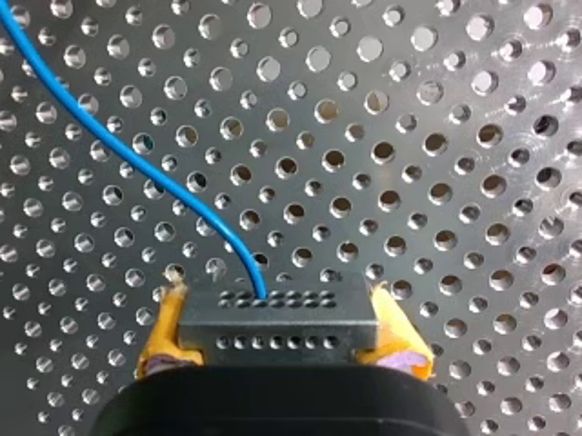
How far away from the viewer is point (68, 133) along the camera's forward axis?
24.0 cm

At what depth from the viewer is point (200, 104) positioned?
0.752 ft

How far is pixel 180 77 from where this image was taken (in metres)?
0.225

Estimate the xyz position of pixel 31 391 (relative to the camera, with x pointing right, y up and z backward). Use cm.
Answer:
(-13.4, -9.0, -27.7)

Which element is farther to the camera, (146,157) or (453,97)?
(146,157)

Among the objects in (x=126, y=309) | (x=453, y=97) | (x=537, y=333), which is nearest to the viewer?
(x=453, y=97)

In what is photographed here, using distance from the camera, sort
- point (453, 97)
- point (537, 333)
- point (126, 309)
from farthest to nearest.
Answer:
point (126, 309) → point (537, 333) → point (453, 97)

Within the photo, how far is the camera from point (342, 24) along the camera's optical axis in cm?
21.5

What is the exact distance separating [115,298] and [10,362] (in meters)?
0.072

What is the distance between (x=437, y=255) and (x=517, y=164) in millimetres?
47

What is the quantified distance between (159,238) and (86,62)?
0.265 feet

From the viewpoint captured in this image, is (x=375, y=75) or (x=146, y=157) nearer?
(x=375, y=75)

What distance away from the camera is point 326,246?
237mm

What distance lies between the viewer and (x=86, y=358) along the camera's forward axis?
27.0 centimetres

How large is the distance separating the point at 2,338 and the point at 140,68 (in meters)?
0.155

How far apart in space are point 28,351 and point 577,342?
0.256 metres

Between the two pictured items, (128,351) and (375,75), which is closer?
(375,75)

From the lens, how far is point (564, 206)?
0.220m

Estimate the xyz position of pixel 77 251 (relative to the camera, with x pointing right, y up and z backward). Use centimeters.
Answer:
(-10.0, -1.6, -25.3)

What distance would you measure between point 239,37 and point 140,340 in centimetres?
14.7

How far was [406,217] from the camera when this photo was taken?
22.9 cm

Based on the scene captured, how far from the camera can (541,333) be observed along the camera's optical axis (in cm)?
23.5

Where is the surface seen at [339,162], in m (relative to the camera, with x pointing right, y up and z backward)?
(0.020, 0.024, -0.234)
